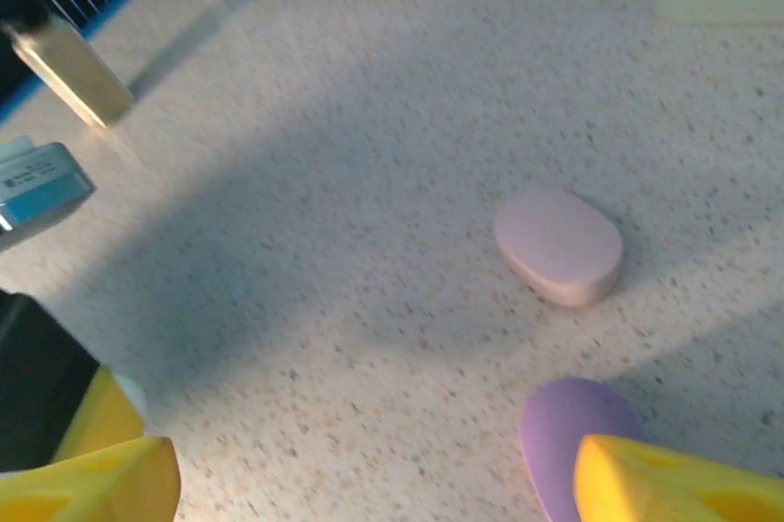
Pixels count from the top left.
<question>To get my fingers lined up with the pink case located at <562, 245>, which way and how far do I move sideways? Measure in centimeters. Round it. Write numbers in words.</question>
<answer>eight centimetres to the right</answer>
<question>Along the approach direction, how far is the pink case located at <562, 245> past the fingertips? Measure in centimeters. Round it. Write numbers in words.</question>
<answer>thirteen centimetres</answer>
